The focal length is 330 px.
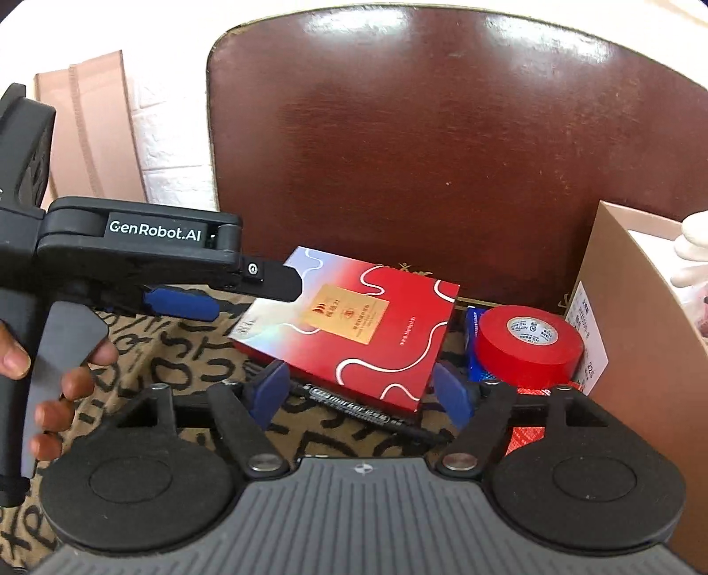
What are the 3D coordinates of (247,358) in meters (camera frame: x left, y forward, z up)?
(0.082, 0.218, -0.049)

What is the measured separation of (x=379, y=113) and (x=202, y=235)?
161 mm

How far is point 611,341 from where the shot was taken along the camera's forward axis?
13.8 cm

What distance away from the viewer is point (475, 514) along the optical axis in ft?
0.140

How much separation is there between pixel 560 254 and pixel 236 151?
274 mm

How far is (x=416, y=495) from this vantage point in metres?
0.049

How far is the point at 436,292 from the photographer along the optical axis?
223mm

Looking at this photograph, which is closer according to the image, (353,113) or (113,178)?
(353,113)

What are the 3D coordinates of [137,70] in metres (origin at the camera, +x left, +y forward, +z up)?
(0.247, 0.236, 0.237)

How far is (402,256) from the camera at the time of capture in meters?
0.258

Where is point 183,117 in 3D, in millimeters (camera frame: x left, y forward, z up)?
(176, 257, 167)

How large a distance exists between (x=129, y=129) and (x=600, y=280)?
435mm

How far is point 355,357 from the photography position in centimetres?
19.6

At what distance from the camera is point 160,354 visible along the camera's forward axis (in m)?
0.209

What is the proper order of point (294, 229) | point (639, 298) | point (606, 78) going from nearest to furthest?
point (639, 298) < point (606, 78) < point (294, 229)

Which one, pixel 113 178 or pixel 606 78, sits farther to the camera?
pixel 113 178

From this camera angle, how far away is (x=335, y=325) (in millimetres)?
213

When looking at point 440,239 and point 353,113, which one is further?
point 440,239

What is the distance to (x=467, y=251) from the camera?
239mm

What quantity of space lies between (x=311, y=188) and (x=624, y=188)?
24.1 centimetres

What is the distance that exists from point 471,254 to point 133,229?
21.7cm

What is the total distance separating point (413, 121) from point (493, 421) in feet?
0.644

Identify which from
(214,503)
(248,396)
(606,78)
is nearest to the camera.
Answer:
(214,503)
